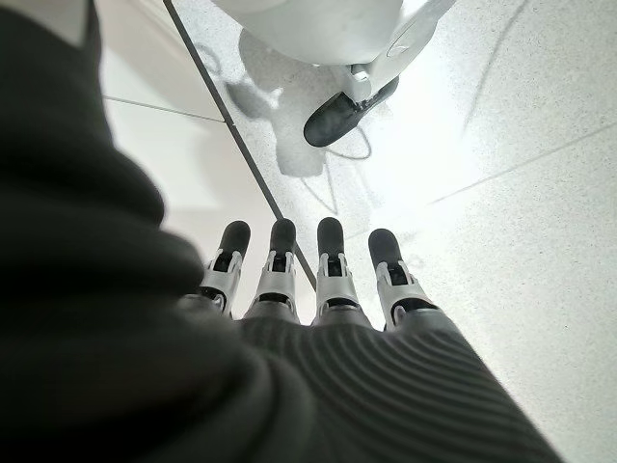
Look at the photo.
### Please determine how far apart pixel x=119, y=115 and pixel x=531, y=186 are. Measure in meters.
0.599m

### Does pixel x=524, y=111 sit beyond the 0.21m mark from the camera?
yes

### Compute the depth of pixel x=531, y=186 in camera coordinates. Measure in meters.
0.472m

### How far into the scene is pixel x=206, y=102, counting from the camera? Measure in meters.
0.450m

### Report the point-to-point distance between pixel x=467, y=35 and pixel x=206, y=102. Measure in meters.
0.417m

### Is pixel x=119, y=115 less than 0.1m from the camera?
no

### What depth does the camera see pixel x=601, y=196 at? Measure in meters.
0.447m

### Compute the norm of the vector from pixel x=524, y=111 to pixel x=601, y=196. Measure in meters.
0.183m

